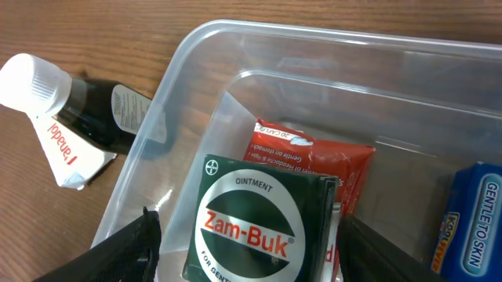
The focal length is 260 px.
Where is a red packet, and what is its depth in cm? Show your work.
Position in the image: (314, 160)
Endpoints: (249, 143), (363, 181)
Apparent size = √((363 - 249)² + (181 - 143)²) = 120 px
Real size ≈ 6.4 cm
Distance from the camera = focal length · real size / apparent size = 260 · 6.4 / 120 = 13.9 cm
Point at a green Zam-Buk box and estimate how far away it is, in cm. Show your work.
Position in the image: (255, 223)
Endpoints: (195, 217), (328, 242)
Apparent size = √((328 - 195)² + (242 - 217)²) = 135 px
Real size ≈ 5.7 cm
Distance from the camera = focal length · real size / apparent size = 260 · 5.7 / 135 = 11.0 cm
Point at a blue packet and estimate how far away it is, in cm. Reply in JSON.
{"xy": [474, 227], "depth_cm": 10.9}
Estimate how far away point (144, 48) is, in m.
0.262
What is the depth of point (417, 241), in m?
0.140
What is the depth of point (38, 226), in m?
0.254
